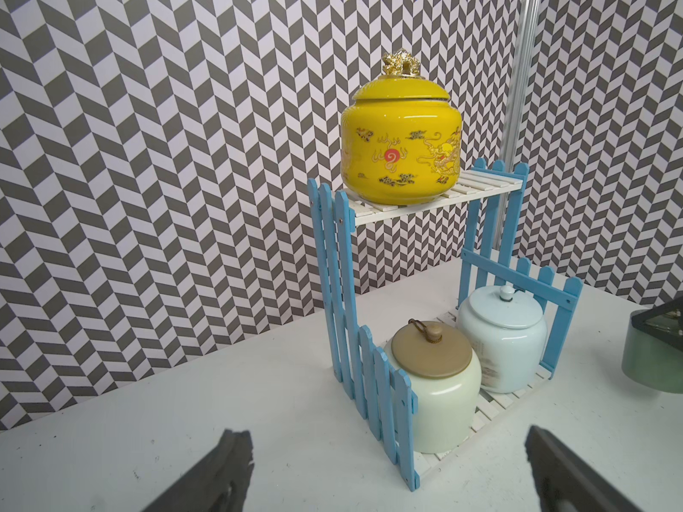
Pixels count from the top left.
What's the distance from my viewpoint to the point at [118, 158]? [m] Approx. 0.441 m
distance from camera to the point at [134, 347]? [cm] Approx. 51.2 cm
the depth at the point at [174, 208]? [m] Approx. 0.484 m
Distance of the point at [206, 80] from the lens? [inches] Approx. 18.1 in
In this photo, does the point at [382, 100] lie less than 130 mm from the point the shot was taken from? No
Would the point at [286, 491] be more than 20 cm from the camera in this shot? Yes
